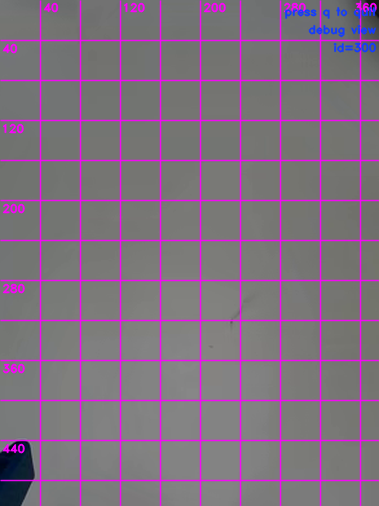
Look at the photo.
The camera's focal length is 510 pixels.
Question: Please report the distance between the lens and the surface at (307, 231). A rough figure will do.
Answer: approx. 39 centimetres

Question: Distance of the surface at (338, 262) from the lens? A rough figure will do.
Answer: approx. 38 centimetres

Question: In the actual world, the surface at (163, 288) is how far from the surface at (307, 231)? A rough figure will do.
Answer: approx. 12 centimetres

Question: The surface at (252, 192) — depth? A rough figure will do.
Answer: approx. 40 centimetres

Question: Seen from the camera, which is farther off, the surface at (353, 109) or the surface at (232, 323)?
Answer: the surface at (353, 109)

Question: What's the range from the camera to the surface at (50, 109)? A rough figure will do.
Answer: approx. 43 centimetres

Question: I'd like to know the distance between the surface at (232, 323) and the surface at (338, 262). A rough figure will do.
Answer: approx. 10 centimetres

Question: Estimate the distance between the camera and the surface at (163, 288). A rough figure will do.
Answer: approx. 36 centimetres

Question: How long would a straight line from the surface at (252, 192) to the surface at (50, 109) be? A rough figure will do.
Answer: approx. 18 centimetres

